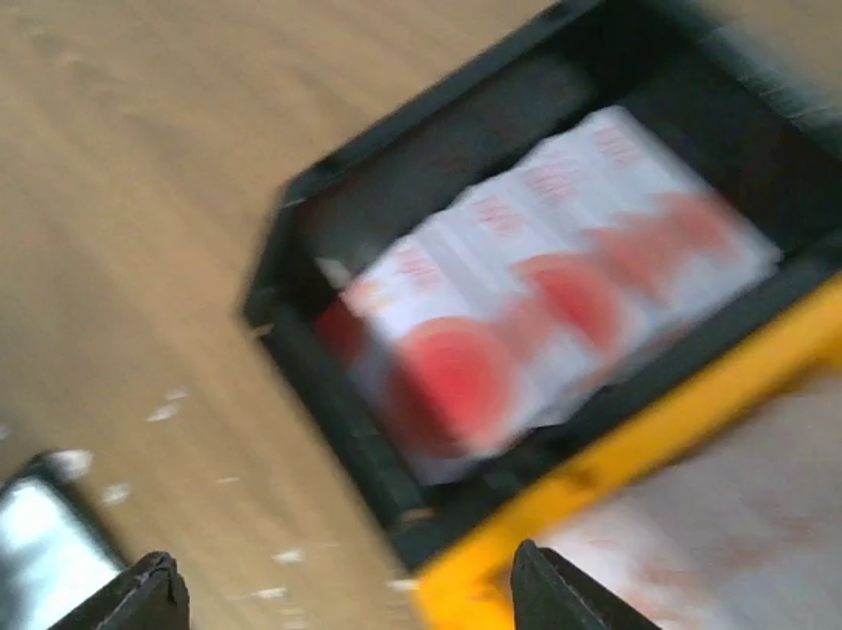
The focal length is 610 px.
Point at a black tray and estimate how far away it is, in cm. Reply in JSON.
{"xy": [698, 84], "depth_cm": 20.2}
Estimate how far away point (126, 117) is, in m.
0.320
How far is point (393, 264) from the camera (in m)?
0.242
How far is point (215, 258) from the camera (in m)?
0.283
